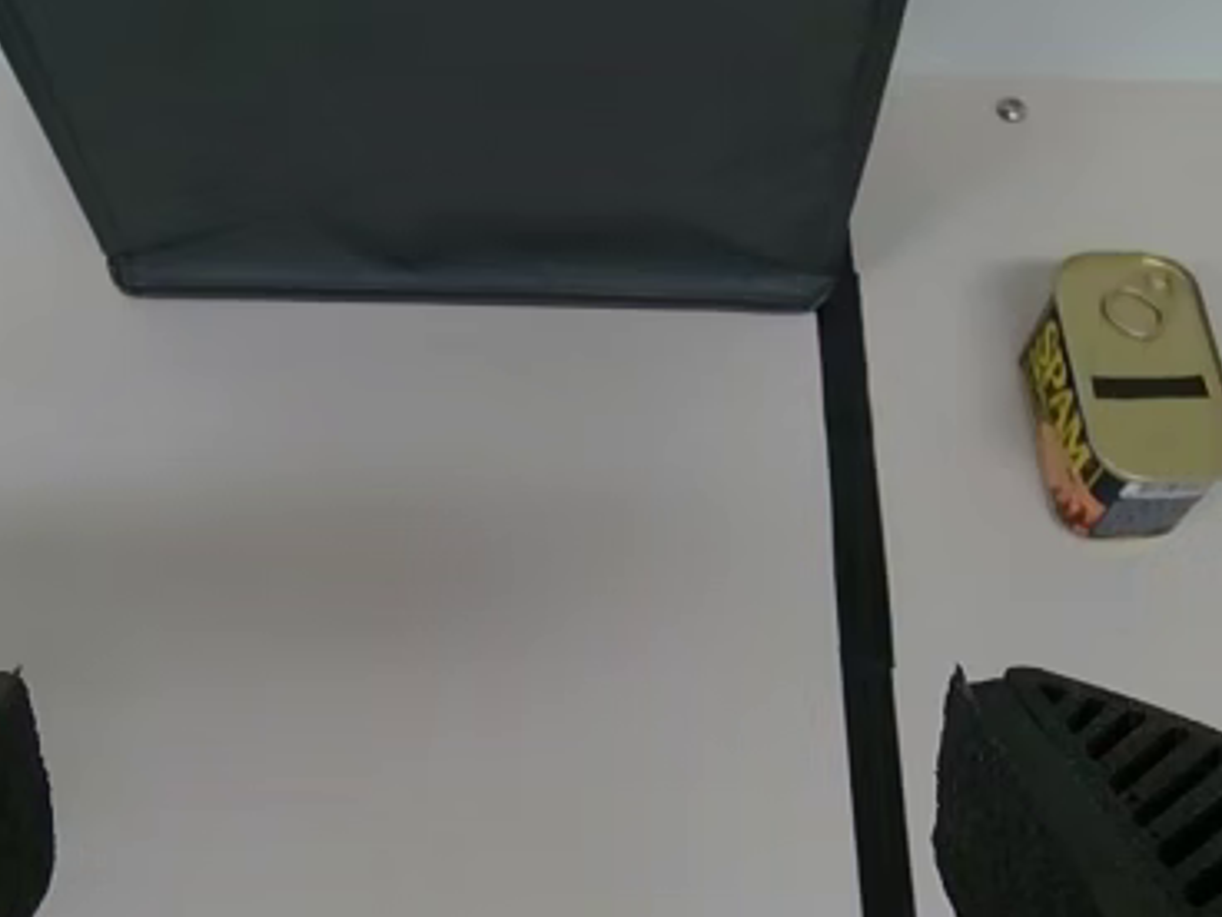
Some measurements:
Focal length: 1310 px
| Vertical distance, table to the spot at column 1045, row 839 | 340 mm |
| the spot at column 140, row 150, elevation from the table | 74 mm |
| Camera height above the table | 429 mm |
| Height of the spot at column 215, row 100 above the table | 97 mm |
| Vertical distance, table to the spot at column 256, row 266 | 16 mm |
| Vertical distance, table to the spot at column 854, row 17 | 137 mm |
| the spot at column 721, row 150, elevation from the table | 82 mm |
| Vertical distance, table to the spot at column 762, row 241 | 38 mm |
